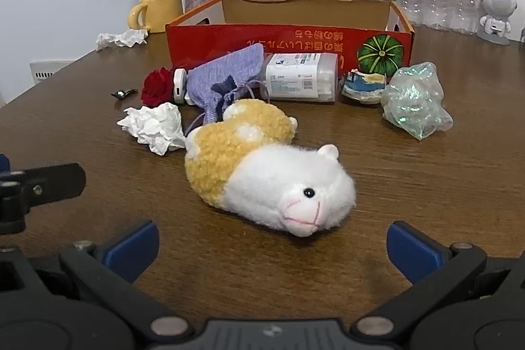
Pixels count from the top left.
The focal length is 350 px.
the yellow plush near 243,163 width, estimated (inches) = 4.7
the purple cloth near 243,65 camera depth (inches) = 15.5
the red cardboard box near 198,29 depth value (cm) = 44.1
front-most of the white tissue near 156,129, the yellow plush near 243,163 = yellow plush
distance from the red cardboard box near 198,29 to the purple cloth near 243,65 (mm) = 101
